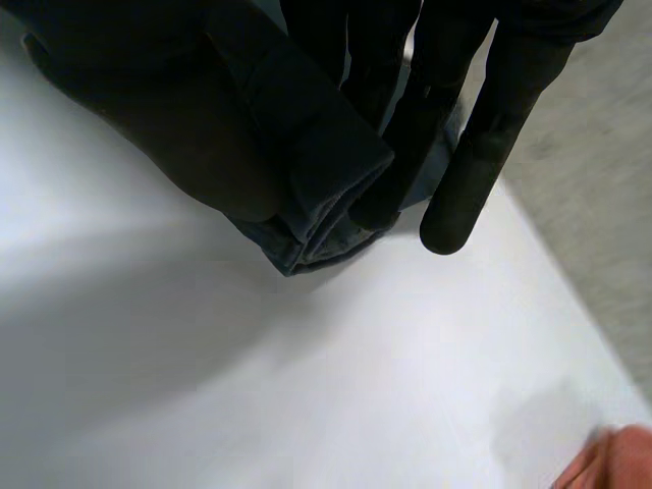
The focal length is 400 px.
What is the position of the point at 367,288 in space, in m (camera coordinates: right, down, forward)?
(0.029, 0.031, 0.263)

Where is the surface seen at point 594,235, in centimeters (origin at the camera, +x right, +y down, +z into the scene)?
(37.1, -0.7, 54.2)

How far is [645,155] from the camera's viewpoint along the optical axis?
492mm

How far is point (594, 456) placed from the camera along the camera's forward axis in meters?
0.336

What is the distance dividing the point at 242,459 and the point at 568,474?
279 mm

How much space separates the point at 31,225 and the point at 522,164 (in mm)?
598

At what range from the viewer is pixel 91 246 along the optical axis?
0.164m

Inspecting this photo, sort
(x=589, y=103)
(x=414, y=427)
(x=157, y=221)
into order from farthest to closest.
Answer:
1. (x=589, y=103)
2. (x=414, y=427)
3. (x=157, y=221)

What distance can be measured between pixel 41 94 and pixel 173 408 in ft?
0.499

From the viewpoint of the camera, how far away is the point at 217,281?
19.4 cm

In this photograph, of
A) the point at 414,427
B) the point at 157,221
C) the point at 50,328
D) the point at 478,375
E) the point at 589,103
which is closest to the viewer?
the point at 50,328

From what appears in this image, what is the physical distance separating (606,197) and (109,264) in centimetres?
59.1

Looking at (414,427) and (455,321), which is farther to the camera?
(455,321)

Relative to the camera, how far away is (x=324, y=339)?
0.220 meters

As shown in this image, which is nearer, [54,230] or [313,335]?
[54,230]

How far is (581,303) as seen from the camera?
22.19 inches

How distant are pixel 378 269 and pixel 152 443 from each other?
0.585 feet

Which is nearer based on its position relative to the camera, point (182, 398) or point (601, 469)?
point (182, 398)

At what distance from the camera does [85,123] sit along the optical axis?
0.189 m

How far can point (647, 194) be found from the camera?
498 millimetres

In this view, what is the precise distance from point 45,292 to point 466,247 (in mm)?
345

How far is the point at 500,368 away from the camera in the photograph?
324 millimetres

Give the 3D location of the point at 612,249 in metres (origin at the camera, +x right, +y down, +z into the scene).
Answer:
(0.389, 0.011, 0.532)
